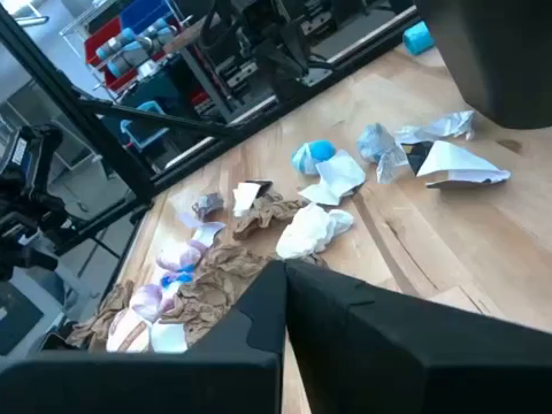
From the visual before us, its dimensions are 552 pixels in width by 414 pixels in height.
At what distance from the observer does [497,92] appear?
0.324 m

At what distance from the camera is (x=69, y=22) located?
13.076ft

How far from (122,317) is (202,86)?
266.7 cm

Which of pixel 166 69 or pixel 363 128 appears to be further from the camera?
pixel 166 69

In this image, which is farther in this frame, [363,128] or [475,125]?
[363,128]

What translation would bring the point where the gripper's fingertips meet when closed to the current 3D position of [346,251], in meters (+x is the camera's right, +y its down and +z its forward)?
(0.059, 0.019, 0.225)

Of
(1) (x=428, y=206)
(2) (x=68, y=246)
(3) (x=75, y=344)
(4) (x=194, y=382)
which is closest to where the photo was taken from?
(4) (x=194, y=382)

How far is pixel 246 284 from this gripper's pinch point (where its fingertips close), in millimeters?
239

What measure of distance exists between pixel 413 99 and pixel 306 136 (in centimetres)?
16.6

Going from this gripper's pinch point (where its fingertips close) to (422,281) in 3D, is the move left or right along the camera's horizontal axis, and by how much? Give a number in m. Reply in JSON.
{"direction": "right", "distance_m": 0.100}

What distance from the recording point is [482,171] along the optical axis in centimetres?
29.6

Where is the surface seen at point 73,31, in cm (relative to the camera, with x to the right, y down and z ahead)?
(-228.2, -197.0, 401.7)

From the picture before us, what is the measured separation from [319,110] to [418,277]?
1.422 feet

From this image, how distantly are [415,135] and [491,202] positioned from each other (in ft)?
0.388

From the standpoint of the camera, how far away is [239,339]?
6.2 centimetres

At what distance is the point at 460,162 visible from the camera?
12.22 inches

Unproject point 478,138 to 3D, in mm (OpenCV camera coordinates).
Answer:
(186, -63, 357)

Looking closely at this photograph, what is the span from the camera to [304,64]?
50.8 centimetres

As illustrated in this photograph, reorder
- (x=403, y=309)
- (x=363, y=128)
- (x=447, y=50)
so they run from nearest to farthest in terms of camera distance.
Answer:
(x=403, y=309)
(x=447, y=50)
(x=363, y=128)

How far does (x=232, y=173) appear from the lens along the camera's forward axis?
0.642m

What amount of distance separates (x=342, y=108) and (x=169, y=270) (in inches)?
14.30

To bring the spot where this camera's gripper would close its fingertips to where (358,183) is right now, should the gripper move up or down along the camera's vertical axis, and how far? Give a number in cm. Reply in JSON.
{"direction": "up", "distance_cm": 4.4}

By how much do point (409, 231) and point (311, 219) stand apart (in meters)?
0.087

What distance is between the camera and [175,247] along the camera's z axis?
0.457 meters

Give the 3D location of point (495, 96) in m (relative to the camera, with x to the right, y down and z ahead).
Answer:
(0.185, -0.094, 0.329)

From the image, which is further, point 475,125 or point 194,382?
point 475,125

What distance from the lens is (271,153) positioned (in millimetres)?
616
